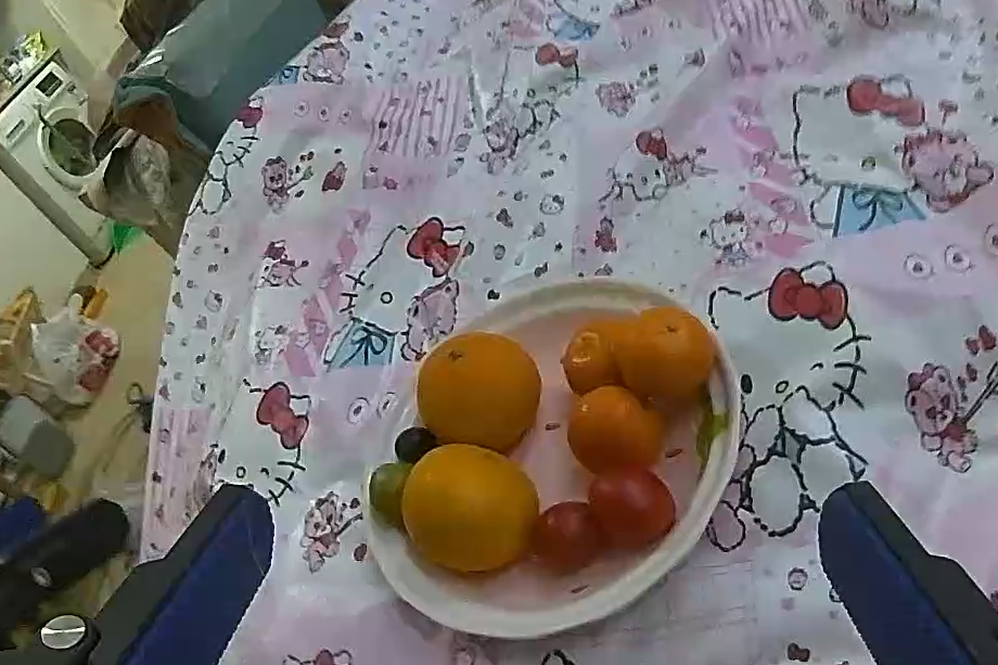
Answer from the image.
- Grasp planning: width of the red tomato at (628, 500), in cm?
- That'd be about 3.4 cm.
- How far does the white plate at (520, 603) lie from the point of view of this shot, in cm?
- Somewhere near 27.5 cm.
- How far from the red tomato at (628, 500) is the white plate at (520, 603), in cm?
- Around 6.8 cm, point to point.
